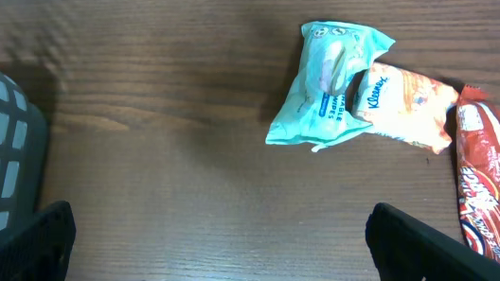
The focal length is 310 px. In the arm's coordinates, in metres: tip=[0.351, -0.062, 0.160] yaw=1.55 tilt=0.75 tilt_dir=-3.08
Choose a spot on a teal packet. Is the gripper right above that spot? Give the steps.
Teal packet: at (313, 120)
Where the gripper would land: (230, 210)
Offset right in the image ≈ 0.062 m
Offset up in the image ≈ 0.064 m
Image right, in the arm's axes = (cos(yaw), sin(yaw)) = (cos(1.55), sin(1.55)) = (0.021, 1.000)
Image up, in the arm's axes = (-sin(yaw), cos(yaw)) = (-1.000, 0.021)
Move = offset right * image right + offset up * image up = 0.062 * (0.021, 1.000) + 0.064 * (-1.000, 0.021) = (-0.063, 0.063) m
Target = tip + move = (0.351, -0.062) + (-0.063, 0.063) = (0.288, 0.001) m
Distance to move = sqrt((-0.063)^2 + 0.063^2) = 0.089 m
Lined up (within 0.02 m)? 0.089 >= 0.02, so no
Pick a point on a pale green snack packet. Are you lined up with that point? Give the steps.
Pale green snack packet: at (343, 48)
Where the gripper would land: (230, 210)
Offset right in the image ≈ 0.089 m
Offset up in the image ≈ 0.122 m
Image right, in the arm's axes = (cos(yaw), sin(yaw)) = (cos(1.55), sin(1.55)) = (0.021, 1.000)
Image up, in the arm's axes = (-sin(yaw), cos(yaw)) = (-1.000, 0.021)
Move = offset right * image right + offset up * image up = 0.089 * (0.021, 1.000) + 0.122 * (-1.000, 0.021) = (-0.120, 0.092) m
Target = tip + move = (0.351, -0.062) + (-0.120, 0.092) = (0.231, 0.030) m
Distance to move = sqrt((-0.120)^2 + 0.092^2) = 0.151 m
Lined up (within 0.02 m)? 0.151 >= 0.02, so no
